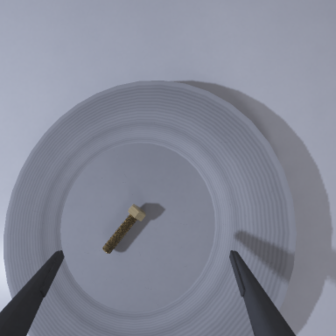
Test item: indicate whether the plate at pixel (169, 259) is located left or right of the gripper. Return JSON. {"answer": "right"}
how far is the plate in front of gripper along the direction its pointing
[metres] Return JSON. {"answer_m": 0.033}
